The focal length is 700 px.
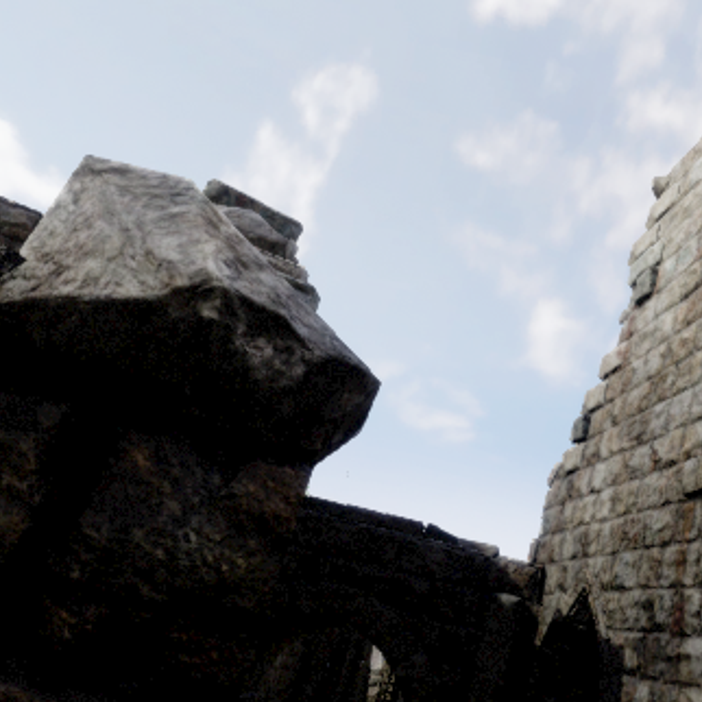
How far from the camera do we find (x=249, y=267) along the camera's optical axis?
4.85 feet

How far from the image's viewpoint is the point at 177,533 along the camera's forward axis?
1.28 meters

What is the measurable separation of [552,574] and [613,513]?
1.54 meters

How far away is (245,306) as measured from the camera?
53.9 inches

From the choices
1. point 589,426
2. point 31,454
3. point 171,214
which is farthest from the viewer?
point 589,426

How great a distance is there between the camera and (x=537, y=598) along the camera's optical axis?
851 cm

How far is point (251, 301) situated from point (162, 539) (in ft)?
1.55

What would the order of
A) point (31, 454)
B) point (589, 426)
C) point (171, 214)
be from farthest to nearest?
point (589, 426) → point (171, 214) → point (31, 454)

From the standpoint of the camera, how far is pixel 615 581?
679 centimetres

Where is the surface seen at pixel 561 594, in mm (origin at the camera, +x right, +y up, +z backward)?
(2590, -2998, -7992)

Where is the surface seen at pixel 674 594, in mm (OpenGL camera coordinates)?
(2884, -2160, -5662)

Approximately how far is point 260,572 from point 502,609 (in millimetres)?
7935

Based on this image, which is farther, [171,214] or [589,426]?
[589,426]

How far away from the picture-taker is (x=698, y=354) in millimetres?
6861

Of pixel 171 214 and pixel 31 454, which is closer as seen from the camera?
pixel 31 454

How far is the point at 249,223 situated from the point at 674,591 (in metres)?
4.67

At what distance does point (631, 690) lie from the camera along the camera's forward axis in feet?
18.9

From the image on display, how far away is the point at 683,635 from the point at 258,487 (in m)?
5.40

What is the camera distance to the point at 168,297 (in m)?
1.31

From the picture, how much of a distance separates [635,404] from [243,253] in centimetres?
737

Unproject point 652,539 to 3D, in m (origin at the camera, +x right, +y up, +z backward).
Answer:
(2.98, -1.86, -6.37)

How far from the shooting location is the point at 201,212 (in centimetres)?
150
